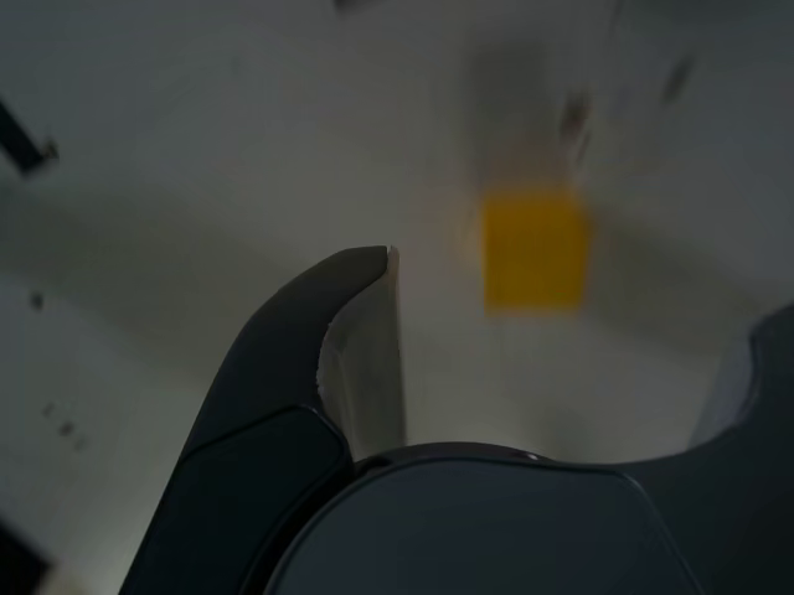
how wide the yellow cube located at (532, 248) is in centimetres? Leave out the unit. 4.3
